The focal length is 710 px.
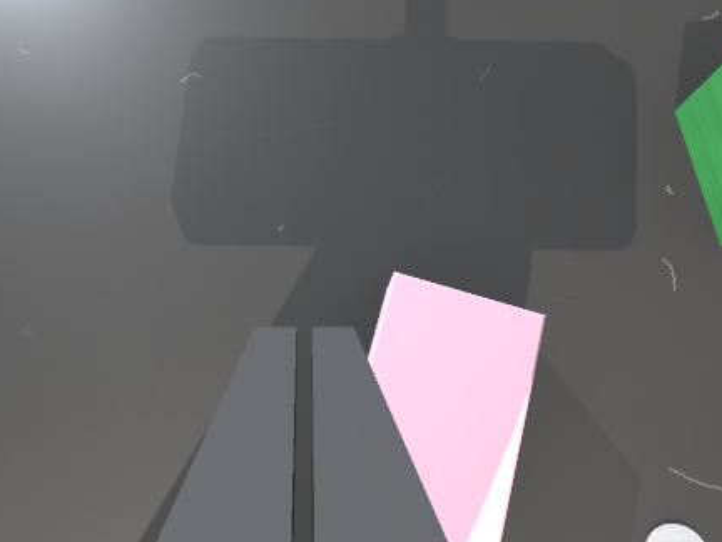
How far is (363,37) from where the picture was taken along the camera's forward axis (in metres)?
0.292

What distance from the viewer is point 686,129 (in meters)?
0.286

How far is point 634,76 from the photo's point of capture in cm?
29.5

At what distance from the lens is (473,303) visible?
9.34 inches

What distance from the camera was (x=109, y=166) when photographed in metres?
0.270

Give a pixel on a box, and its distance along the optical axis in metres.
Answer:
(458,407), 0.228 metres

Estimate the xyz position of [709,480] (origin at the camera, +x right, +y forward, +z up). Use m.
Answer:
(0.118, 0.256, -0.071)

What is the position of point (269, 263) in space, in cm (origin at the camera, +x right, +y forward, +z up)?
(-3.5, 26.5, 0.3)

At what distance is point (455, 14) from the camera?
0.298 m

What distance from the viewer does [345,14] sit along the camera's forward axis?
29.4cm

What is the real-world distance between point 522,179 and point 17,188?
0.647 feet

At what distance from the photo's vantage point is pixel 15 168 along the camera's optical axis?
10.54 inches
